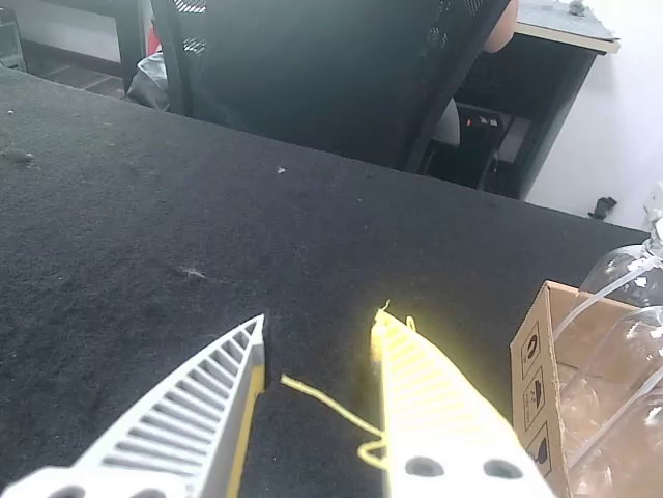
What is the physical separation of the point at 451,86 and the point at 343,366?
0.50 meters

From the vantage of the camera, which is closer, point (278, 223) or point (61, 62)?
point (278, 223)

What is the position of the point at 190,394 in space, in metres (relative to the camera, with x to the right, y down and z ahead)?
(-0.026, 0.030, 0.095)

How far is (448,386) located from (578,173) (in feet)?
5.61

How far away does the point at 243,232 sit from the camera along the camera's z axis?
0.34m

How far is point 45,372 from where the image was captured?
0.23m

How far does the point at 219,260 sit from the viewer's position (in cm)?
31.4

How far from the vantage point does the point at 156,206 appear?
13.87 inches

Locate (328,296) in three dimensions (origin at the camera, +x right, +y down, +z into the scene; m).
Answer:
(0.006, 0.034, 0.302)

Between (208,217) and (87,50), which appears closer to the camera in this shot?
(208,217)

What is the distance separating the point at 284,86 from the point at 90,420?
559mm

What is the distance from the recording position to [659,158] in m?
1.43

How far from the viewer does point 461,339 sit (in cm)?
28.7

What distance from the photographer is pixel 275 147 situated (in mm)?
456

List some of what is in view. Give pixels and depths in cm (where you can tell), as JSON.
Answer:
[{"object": "loose yellow strand", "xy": [338, 407]}, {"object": "box", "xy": [539, 362], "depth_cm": 23.6}, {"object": "dark chair", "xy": [311, 62], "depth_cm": 64.4}]

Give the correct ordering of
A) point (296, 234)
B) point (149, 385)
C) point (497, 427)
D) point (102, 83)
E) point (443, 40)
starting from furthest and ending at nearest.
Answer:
point (102, 83), point (443, 40), point (296, 234), point (149, 385), point (497, 427)

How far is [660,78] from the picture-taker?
4.435 feet

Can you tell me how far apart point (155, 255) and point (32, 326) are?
0.08 metres
